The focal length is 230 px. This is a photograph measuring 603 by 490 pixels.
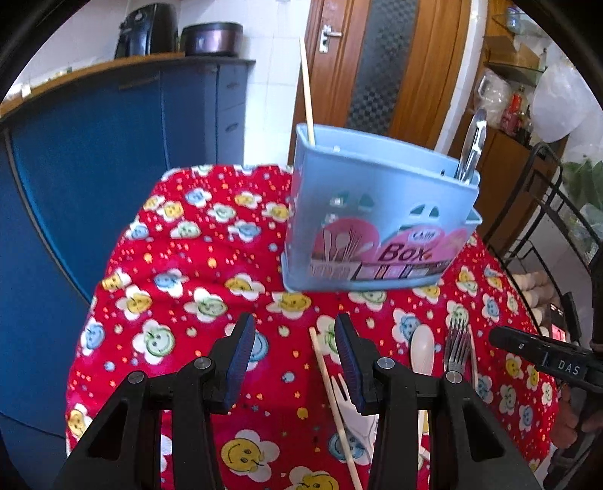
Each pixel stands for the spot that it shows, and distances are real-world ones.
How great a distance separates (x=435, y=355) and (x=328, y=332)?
0.11 m

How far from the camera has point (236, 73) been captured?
2.764 feet

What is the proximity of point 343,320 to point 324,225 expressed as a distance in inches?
3.07

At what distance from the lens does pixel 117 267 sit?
20.7cm

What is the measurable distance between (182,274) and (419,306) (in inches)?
9.56

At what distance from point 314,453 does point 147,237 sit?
0.29m

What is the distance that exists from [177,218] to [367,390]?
293 mm

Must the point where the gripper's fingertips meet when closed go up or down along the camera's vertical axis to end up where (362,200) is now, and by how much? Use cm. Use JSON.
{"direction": "up", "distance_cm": 7.3}

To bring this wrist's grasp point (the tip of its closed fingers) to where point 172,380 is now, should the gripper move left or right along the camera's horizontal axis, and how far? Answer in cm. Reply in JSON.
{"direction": "left", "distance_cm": 4.6}

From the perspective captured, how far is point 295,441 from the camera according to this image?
0.13 meters

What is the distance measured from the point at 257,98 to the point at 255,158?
40.6cm

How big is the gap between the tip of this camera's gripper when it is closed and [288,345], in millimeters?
52

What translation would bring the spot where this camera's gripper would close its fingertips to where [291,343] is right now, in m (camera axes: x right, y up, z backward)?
(-0.004, -0.031, -0.042)

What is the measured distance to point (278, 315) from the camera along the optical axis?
188mm

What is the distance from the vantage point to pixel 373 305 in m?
0.20

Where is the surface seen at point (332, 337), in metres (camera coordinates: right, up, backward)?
(0.028, -0.063, -0.178)

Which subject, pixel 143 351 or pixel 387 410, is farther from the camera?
pixel 143 351

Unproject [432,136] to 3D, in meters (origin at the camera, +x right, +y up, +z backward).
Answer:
(0.809, 0.726, -1.079)

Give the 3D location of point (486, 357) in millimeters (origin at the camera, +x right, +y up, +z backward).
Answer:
(209, -110, -176)

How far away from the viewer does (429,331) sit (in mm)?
190

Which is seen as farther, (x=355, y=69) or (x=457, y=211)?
(x=355, y=69)

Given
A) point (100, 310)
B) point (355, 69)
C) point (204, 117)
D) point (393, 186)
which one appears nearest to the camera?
point (393, 186)

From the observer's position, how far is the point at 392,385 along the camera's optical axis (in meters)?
0.06

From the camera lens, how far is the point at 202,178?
1.117 feet

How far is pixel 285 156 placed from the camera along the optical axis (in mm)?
1366

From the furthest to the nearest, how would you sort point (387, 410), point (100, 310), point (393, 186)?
1. point (100, 310)
2. point (393, 186)
3. point (387, 410)

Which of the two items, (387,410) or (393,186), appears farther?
(393,186)
